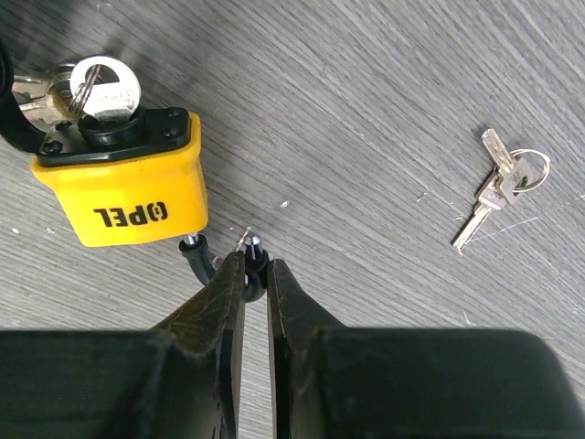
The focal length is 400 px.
<question>Tell me the distance from the viewpoint to pixel (335, 274). Use a full sentence.</question>
<answer>Looking through the camera, pixel (335, 274) is about 189 millimeters away.</answer>
<question>So how far away from us is pixel (541, 258) in this picture? Use a full sentence.</question>
<answer>The distance from the camera to pixel (541, 258) is 222 millimeters.</answer>
<question>What distance separates pixel (569, 279) from the camera? Use a full sentence.</question>
<answer>Relative to the camera, pixel (569, 279) sits at a depth of 236 millimeters.</answer>
<question>Guess how far pixel (417, 323) is from the lens. Use a full sentence.</question>
<answer>From where the picture was taken, pixel (417, 323) is about 218 millimeters away.</answer>
<question>What's the length of the vector from pixel (541, 258) to pixel (569, 279)? Use a full sentence.</question>
<answer>distance from pixel (541, 258) to pixel (569, 279) is roughly 31 millimeters</answer>
<question>Would pixel (251, 177) be more than 290 millimeters from the camera in this shot?</question>
<answer>no</answer>
